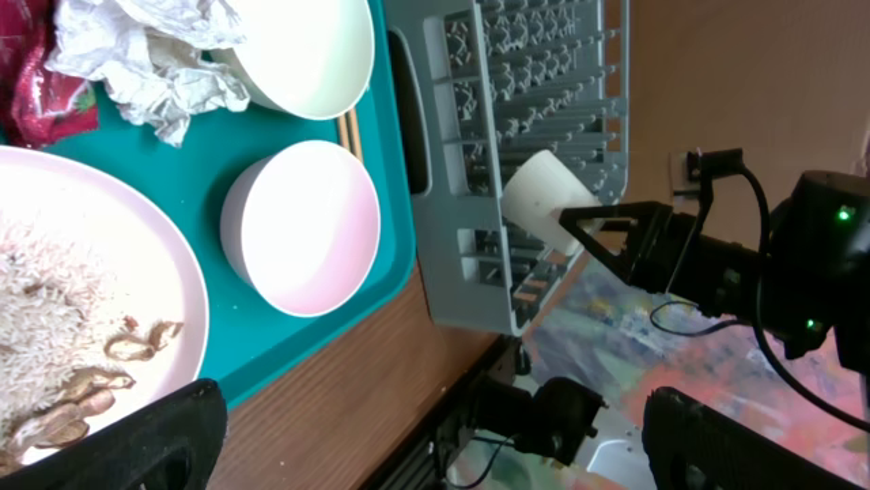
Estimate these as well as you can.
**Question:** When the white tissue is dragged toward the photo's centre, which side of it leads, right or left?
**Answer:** right

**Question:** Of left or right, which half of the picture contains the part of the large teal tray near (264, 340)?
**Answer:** left

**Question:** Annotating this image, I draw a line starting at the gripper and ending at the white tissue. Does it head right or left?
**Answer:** left

